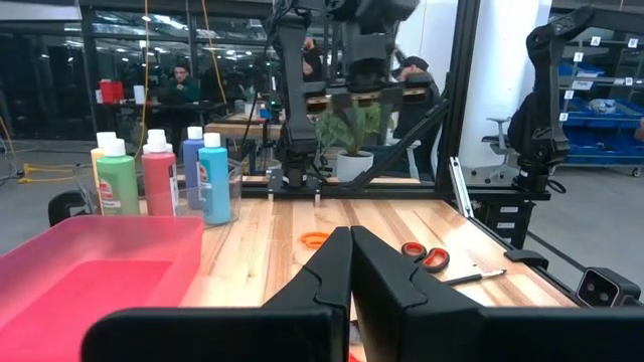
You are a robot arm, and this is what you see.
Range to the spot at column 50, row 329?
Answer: 35.0 cm
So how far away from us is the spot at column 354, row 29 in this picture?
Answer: 46.5 cm
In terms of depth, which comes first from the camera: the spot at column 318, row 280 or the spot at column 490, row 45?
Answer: the spot at column 318, row 280
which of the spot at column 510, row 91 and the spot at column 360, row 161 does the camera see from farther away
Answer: the spot at column 510, row 91
